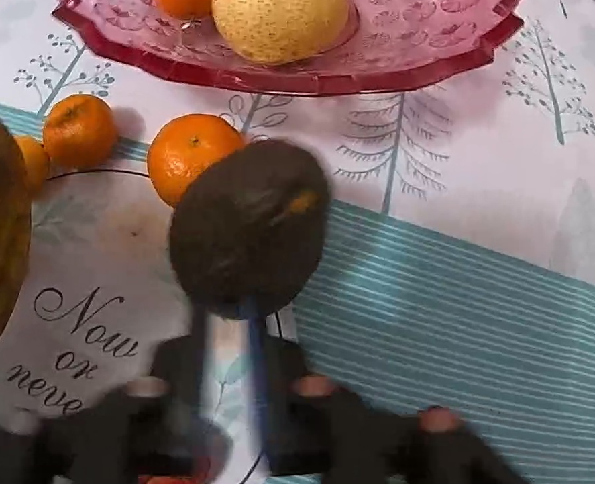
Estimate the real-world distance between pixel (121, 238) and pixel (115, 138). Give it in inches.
~2.1 inches

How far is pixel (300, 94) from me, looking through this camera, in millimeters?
~133 millimeters

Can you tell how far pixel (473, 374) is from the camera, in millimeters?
~174 millimeters

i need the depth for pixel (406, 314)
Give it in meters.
~0.182 meters

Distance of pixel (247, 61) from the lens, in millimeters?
~199 millimeters

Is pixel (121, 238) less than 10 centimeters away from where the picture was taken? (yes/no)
No

